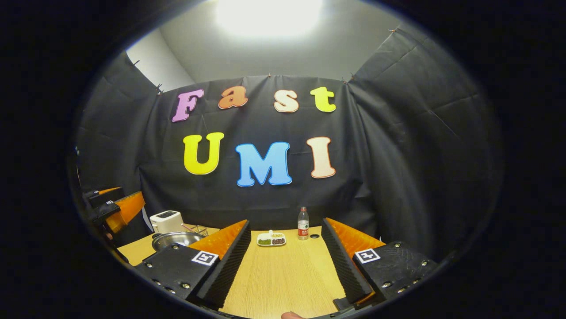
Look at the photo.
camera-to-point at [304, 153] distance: 0.86 m
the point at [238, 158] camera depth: 0.85 m
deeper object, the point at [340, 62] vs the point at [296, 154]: the point at [340, 62]
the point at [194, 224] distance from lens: 0.79 m
